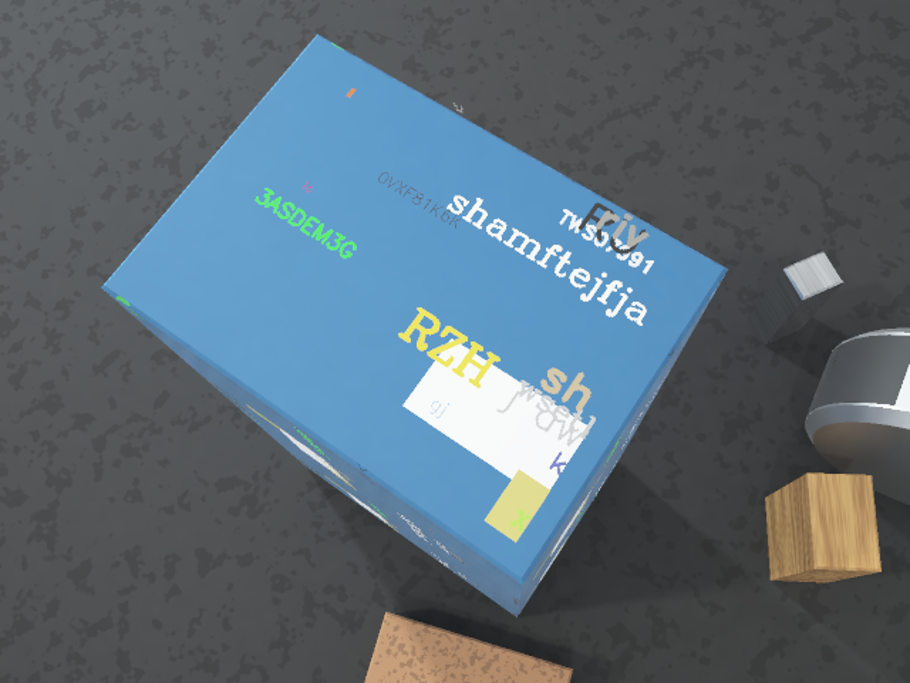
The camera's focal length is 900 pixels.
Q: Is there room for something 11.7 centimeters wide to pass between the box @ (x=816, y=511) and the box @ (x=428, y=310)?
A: No
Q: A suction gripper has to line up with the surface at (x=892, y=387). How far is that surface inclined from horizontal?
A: Approx. 43°
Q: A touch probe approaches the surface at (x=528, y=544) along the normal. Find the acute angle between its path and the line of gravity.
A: Approx. 0°
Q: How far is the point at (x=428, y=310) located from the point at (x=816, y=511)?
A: Approx. 17.9 centimeters
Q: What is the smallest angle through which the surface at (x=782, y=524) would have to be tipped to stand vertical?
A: Approx. 0°
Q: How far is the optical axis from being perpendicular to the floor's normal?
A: Approx. 71°
